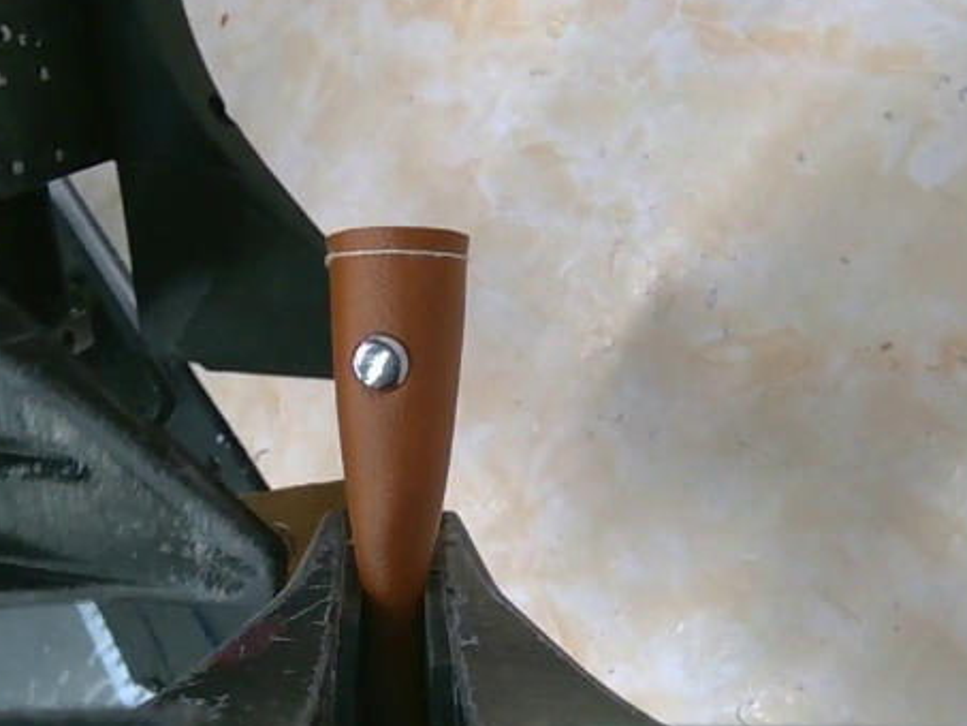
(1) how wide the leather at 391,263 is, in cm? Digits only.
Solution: 1.3
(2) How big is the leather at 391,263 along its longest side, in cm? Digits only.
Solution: 4.5
